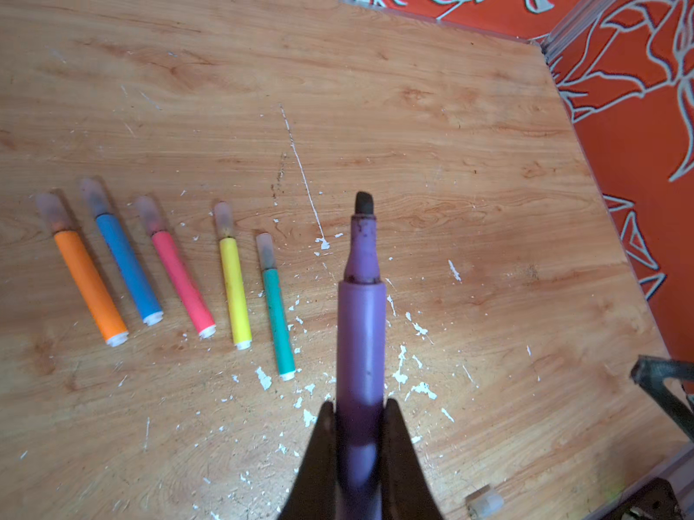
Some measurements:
> How far away from the viewer does the spot at [47, 456] sit? Tell me briefly.
Roughly 221 mm from the viewpoint.
> What is the true 3D distance from the spot at [659, 313] to the spot at [664, 238]? Tell me briefly.
roughly 134 mm
> checking depth order, the spot at [659, 313] or the spot at [413, 151] nearer the camera? Tell me briefly.
The spot at [413, 151], it seems.
> Tell me how far into the scene the spot at [664, 238] sits, measured from the camera. Tell me briefly.
516 mm, roughly.
> How far does the camera sit from the spot at [11, 364]? Tell me briefly.
Approximately 227 mm.
> 400 mm — is the spot at [305, 316] closer than that to the camera?
Yes
> Distance of the spot at [413, 151] relative to the spot at [552, 169]? Tell me briefly.
It's about 281 mm.
> How far into the scene is the spot at [552, 169], counting from the camera? Tell me briefly.
Depth: 498 mm.
